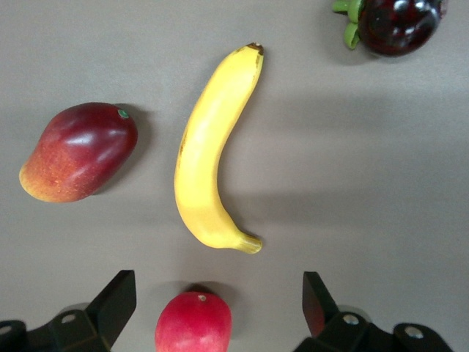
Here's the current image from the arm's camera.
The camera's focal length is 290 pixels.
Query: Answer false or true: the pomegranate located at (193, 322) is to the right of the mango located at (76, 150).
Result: true
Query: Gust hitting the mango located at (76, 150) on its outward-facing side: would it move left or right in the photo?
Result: right
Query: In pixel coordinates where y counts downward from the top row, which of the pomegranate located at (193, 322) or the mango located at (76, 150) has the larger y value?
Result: the pomegranate
